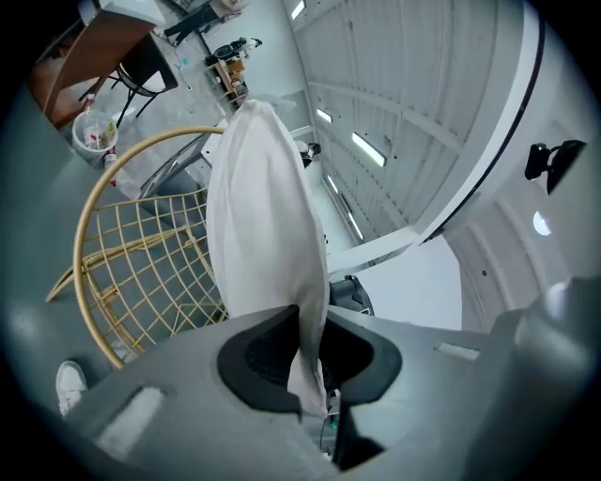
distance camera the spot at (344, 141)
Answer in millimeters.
3580 millimeters.

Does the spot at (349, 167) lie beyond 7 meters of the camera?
No.

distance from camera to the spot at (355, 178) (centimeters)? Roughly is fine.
394 centimeters.

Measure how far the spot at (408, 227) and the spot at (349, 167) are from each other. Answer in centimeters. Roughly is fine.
296 centimeters.

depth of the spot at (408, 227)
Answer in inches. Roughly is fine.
74 inches.

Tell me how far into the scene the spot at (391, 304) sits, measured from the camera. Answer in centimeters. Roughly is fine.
218 centimeters.

